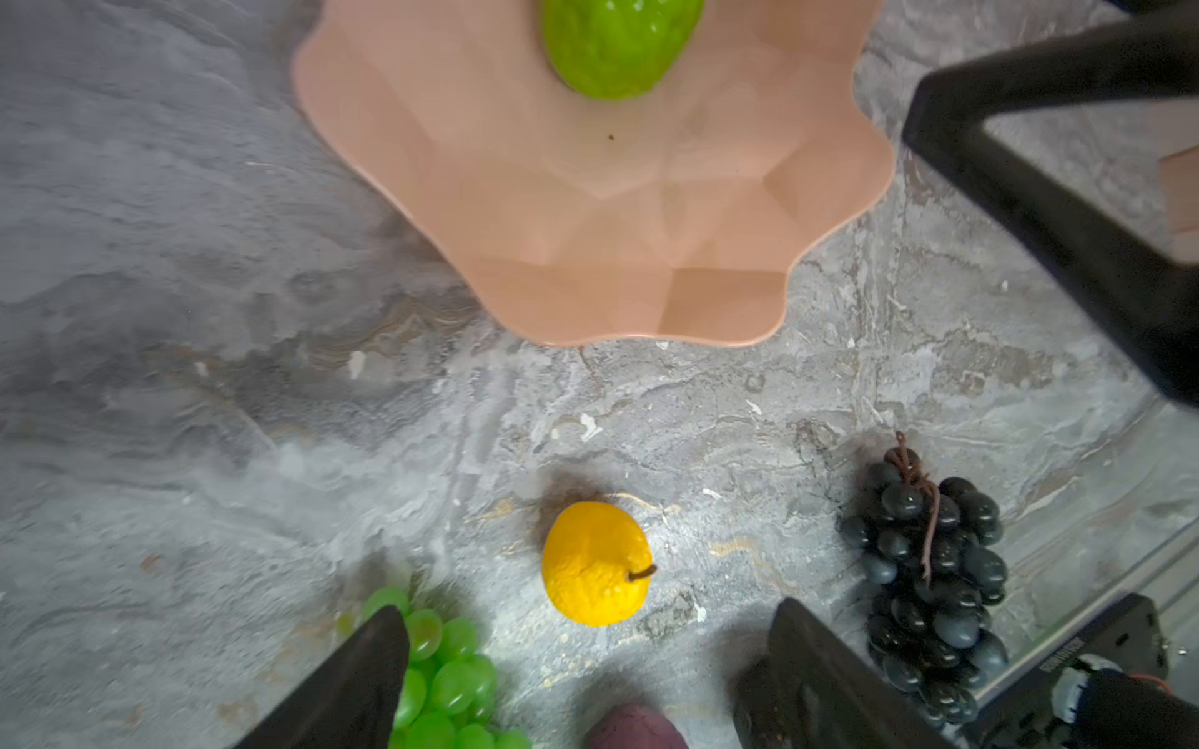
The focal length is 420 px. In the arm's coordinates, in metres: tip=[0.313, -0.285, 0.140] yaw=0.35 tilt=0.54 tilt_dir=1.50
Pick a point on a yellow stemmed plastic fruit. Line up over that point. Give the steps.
Yellow stemmed plastic fruit: at (596, 562)
Spot straight below the gripper: (524, 496)
Error right in the image ≈ 0.025 m
Error up in the image ≈ -0.018 m
Image right, in the arm's axes = (cos(yaw), sin(yaw)) = (cos(0.35), sin(0.35)) = (0.939, 0.343)
Image up, in the arm's axes = (-sin(yaw), cos(yaw)) = (-0.343, 0.939)
Move = error right × image right + error up × image up = 0.025 × (0.939, 0.343) + (-0.018) × (-0.343, 0.939) = (0.030, -0.008) m
New position = tip + move = (0.313, -0.285) + (0.030, -0.008) = (0.343, -0.293) m
Distance to move = √(0.030² + (-0.008)²) = 0.031 m
Lined up to begin with (within 0.02 m)? 0.031 ≥ 0.02, so no
